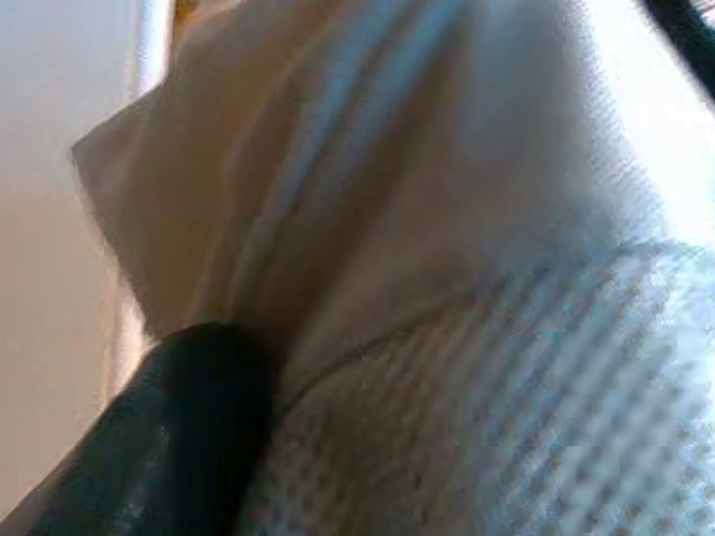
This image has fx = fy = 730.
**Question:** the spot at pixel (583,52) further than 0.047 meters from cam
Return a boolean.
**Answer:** True

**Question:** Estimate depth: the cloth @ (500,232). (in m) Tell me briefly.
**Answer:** It's 0.068 meters away.

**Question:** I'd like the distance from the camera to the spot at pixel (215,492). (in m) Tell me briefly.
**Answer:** The depth is 0.072 meters.

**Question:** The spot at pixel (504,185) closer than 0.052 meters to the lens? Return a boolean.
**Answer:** False

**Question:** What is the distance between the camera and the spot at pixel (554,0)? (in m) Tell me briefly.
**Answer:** Roughly 0.080 meters.

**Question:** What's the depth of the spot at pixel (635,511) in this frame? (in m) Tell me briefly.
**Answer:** Roughly 0.057 meters.

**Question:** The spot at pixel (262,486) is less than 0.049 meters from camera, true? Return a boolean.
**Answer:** False

